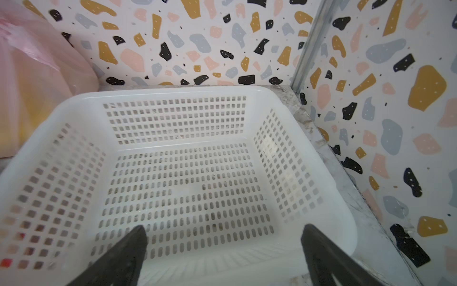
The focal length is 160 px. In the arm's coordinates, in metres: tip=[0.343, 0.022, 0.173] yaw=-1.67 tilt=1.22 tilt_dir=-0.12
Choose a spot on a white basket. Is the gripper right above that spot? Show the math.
White basket: at (173, 91)
Where the gripper would land: (218, 272)
Gap right in the picture ≈ -0.088 m
Gap up in the picture ≈ 0.218 m
Picture right, in the arm's axes = (cos(yaw), sin(yaw)) = (cos(-1.67), sin(-1.67)) = (-0.099, -0.995)
Picture up, in the arm's axes = (-sin(yaw), cos(yaw)) = (0.995, -0.099)
Move = gap right · picture right + gap up · picture up = -0.088 · (-0.099, -0.995) + 0.218 · (0.995, -0.099) = (0.226, 0.066) m
Target = tip + move = (0.343, 0.022) + (0.226, 0.066) = (0.569, 0.088) m
Length of the move = √(0.226² + 0.066²) = 0.235 m
Lined up (within 0.02 m)? 0.235 ≥ 0.02, so no
